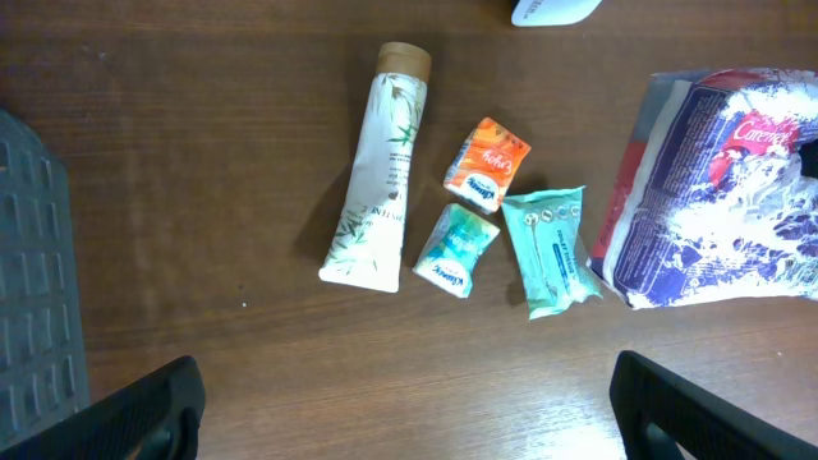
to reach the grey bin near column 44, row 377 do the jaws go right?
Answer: no
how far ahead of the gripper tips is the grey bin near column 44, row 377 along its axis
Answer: 123 mm
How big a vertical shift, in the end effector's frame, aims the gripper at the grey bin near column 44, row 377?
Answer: 128 mm down
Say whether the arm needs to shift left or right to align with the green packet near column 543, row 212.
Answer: right
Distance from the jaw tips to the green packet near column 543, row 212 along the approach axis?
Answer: 283 mm
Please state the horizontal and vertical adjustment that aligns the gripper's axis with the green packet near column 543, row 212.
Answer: 124 mm right / 82 mm down
